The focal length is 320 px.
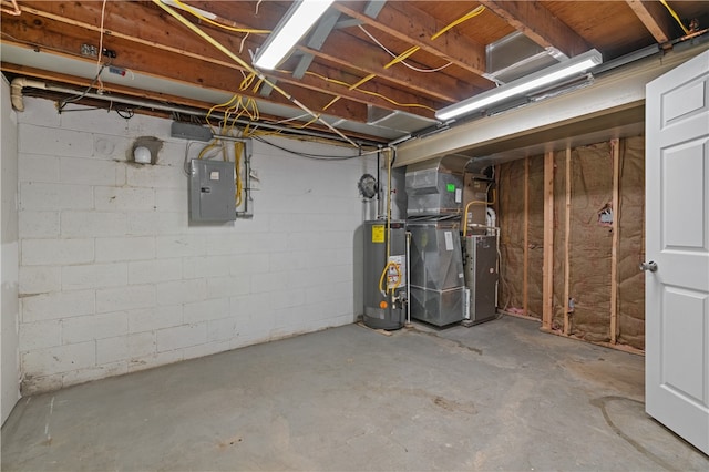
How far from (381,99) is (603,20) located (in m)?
1.57

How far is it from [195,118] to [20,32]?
133 centimetres

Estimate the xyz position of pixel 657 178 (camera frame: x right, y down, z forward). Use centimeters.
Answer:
(190, -36, 204)

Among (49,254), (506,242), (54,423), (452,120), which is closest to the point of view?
(54,423)

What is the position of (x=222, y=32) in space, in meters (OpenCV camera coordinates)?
(-0.84, -1.28, 2.04)

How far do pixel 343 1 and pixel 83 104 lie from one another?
2.45 metres

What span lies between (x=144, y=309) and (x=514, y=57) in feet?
12.1

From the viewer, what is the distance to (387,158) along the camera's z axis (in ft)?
14.5

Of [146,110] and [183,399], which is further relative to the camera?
[146,110]

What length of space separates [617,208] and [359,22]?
3.34 metres

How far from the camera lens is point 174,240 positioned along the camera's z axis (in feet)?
10.2

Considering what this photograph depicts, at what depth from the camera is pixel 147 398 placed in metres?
2.45

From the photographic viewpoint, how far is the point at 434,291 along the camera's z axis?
4.02 meters

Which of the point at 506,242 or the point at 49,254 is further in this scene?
the point at 506,242

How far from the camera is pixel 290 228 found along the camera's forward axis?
3.80 meters

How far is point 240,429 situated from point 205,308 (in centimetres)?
152

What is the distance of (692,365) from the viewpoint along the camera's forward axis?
6.05 ft

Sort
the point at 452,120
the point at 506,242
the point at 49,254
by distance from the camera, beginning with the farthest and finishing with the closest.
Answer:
the point at 506,242, the point at 452,120, the point at 49,254

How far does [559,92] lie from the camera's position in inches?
101

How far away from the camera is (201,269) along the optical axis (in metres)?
3.25

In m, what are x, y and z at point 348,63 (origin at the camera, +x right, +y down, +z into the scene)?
(-0.04, -1.16, 2.18)

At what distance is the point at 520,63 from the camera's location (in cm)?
230

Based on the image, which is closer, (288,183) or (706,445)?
(706,445)
